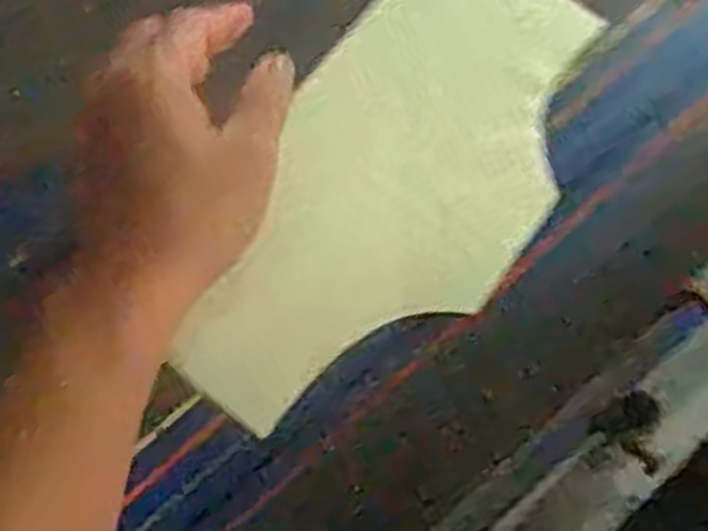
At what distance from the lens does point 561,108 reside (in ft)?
1.972

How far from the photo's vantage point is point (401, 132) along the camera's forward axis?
23.24 inches

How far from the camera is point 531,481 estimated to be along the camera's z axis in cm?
54.4

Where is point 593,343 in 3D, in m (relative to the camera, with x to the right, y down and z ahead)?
(0.126, 0.041, 0.565)

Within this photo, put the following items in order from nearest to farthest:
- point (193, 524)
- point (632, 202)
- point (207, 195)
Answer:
1. point (207, 195)
2. point (193, 524)
3. point (632, 202)

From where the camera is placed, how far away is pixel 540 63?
60.4 cm

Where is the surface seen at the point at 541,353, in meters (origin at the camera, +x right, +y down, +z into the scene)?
(0.098, 0.046, 0.562)

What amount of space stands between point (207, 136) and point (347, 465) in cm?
19.8

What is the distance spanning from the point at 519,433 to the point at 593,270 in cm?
9.9

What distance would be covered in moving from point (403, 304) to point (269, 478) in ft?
0.378

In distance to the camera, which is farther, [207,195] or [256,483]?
[256,483]

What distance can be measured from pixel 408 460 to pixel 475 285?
9.9 cm

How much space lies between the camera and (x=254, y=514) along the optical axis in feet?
1.763

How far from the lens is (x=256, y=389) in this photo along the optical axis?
0.548 metres

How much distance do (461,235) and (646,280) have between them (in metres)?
0.103

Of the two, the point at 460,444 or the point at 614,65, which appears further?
the point at 614,65

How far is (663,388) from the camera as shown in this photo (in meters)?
0.562

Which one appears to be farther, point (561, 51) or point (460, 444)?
point (561, 51)

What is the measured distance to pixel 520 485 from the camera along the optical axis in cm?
54.4

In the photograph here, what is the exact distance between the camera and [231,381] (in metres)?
0.547

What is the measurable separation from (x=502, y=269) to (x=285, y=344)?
0.124 meters

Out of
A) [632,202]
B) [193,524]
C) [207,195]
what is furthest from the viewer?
[632,202]

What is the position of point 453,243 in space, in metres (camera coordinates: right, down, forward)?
(0.054, -0.012, 0.575)
